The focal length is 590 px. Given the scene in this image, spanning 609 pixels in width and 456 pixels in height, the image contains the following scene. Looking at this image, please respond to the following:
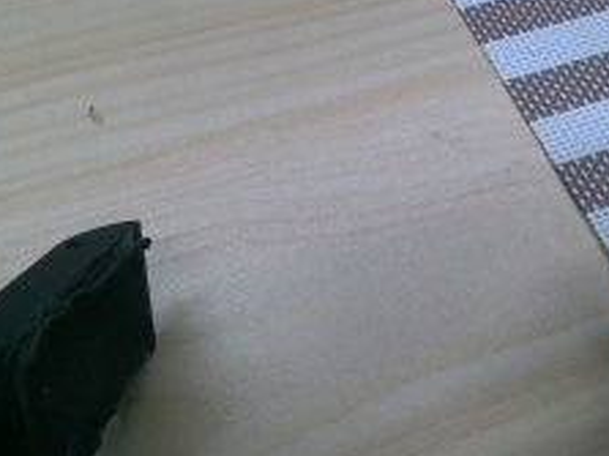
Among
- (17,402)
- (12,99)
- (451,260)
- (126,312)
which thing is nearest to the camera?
(17,402)

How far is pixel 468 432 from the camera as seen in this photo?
9.3 centimetres

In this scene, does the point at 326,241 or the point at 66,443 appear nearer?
the point at 66,443

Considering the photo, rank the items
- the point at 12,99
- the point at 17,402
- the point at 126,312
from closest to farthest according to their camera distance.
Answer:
the point at 17,402 < the point at 126,312 < the point at 12,99

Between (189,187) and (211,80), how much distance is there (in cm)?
2.7

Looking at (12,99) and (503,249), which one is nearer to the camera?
(503,249)

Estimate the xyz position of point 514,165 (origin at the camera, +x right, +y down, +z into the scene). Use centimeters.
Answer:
(4.2, -1.2, 11.5)

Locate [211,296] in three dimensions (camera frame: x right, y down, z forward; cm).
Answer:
(-1.6, 1.2, 10.7)

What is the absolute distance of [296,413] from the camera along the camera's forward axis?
0.10 metres

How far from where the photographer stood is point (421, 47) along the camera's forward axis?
0.13m

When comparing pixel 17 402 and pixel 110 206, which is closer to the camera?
pixel 17 402

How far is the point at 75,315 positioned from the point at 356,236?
2.11 inches

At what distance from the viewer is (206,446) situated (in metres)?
0.10

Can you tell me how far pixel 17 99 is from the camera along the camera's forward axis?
13.0 centimetres

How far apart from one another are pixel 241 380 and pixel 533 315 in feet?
0.17

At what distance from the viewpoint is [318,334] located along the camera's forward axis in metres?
0.10

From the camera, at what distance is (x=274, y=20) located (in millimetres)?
137

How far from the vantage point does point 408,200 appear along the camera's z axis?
0.11m

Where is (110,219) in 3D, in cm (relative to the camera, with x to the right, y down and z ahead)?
(-3.7, -0.2, 11.6)

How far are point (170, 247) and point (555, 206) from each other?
7.3cm

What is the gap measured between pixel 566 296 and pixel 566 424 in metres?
0.02

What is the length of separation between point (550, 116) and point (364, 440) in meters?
0.07

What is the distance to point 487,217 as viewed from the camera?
11.0 cm
